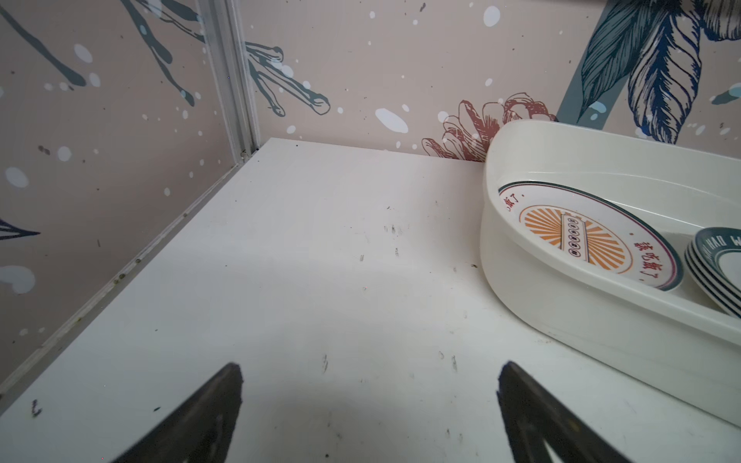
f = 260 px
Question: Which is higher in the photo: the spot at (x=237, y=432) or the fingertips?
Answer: the fingertips

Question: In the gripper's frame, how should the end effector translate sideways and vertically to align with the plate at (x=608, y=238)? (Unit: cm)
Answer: 28.0 to the right, 5.9 down

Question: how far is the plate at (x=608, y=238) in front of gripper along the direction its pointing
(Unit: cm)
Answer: 19.7

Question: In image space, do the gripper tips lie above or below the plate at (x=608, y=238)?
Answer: below

